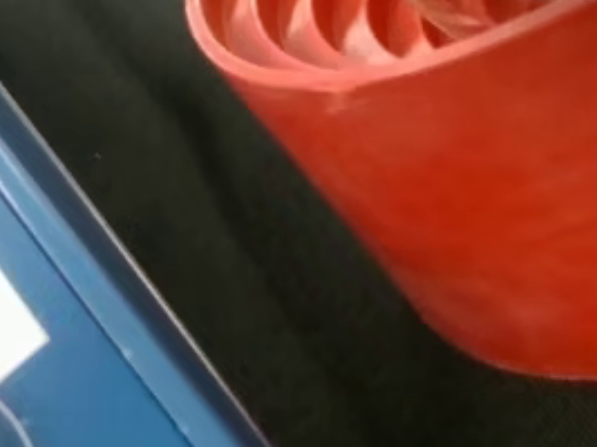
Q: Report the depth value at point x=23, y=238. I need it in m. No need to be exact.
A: About 0.15m
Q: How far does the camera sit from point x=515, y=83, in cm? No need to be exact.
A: About 12cm
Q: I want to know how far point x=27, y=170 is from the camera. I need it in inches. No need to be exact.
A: About 6in
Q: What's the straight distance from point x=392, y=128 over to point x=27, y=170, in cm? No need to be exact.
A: About 5cm
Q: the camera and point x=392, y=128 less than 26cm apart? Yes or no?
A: Yes
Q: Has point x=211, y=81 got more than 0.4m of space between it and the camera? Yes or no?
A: No
